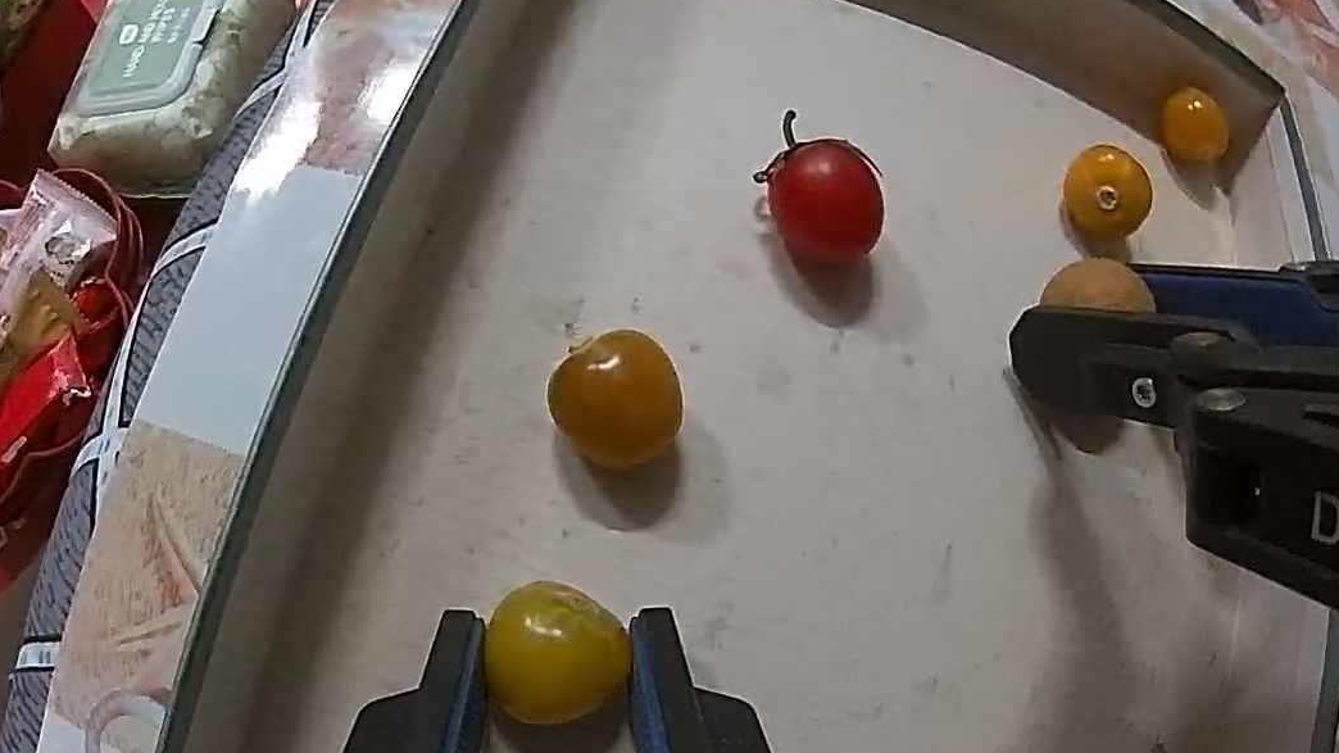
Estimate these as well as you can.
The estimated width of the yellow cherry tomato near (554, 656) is 2.2 cm.
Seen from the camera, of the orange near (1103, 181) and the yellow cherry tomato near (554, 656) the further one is the orange.
